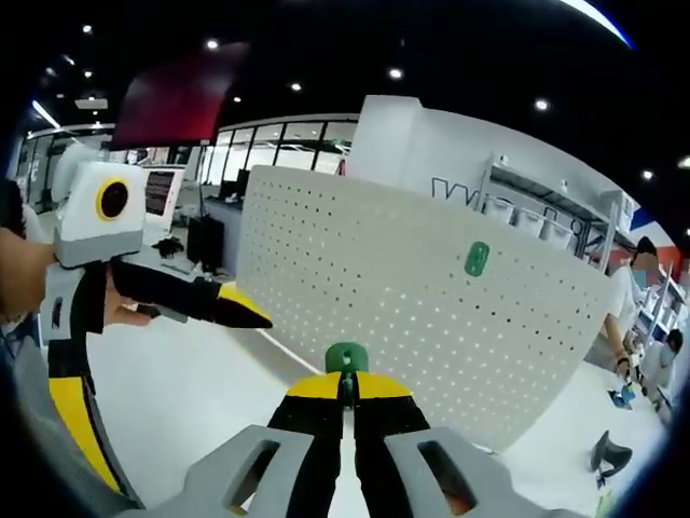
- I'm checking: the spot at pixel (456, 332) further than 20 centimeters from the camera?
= Yep.
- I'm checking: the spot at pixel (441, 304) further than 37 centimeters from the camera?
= Nope.
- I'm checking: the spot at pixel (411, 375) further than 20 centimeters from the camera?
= Yep.
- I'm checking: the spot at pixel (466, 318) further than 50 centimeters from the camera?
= Nope.
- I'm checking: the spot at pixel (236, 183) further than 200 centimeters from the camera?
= Yep.
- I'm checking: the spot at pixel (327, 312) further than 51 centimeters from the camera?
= Nope.
